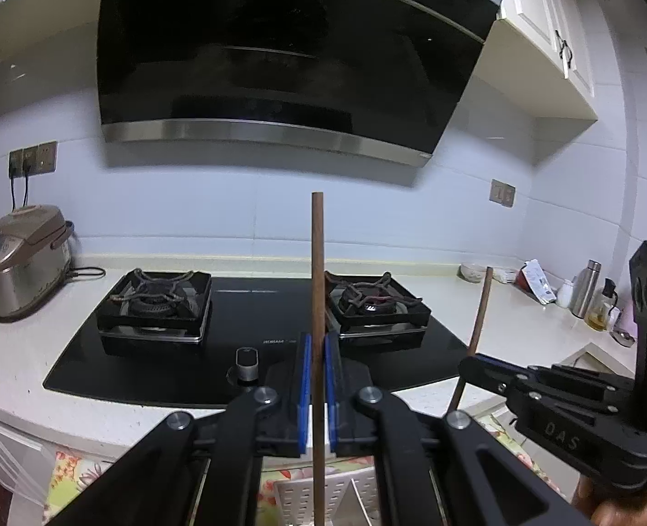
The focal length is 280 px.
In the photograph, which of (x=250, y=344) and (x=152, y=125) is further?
(x=152, y=125)

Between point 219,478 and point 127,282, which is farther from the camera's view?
point 127,282

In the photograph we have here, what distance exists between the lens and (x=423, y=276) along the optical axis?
38.96 inches

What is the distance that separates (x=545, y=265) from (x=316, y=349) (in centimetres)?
134.8

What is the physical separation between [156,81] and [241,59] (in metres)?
0.199

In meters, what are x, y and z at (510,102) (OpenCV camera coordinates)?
(0.822, -0.710, 0.882)

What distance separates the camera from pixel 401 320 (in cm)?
56.0

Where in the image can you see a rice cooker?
[17,263]

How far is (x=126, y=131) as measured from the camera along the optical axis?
20.27 inches

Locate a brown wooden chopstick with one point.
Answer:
(318, 263)

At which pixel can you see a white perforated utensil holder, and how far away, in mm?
(297, 501), 203 mm

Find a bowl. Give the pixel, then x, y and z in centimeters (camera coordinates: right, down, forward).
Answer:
(472, 271), at (57.6, 3.0, 97.9)

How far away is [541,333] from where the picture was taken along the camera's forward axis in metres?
0.626

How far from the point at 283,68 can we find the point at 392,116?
29.9cm

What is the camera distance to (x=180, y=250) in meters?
0.751

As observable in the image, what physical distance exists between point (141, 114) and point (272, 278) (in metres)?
0.563

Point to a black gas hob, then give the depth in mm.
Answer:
(255,336), 499 mm

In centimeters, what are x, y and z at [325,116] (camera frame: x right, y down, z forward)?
(0.6, -35.5, 62.1)

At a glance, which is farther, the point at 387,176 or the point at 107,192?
the point at 387,176

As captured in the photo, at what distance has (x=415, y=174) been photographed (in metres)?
0.878

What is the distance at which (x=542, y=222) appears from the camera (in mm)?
1011

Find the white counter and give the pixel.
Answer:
[13,349]

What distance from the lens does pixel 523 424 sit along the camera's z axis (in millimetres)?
88
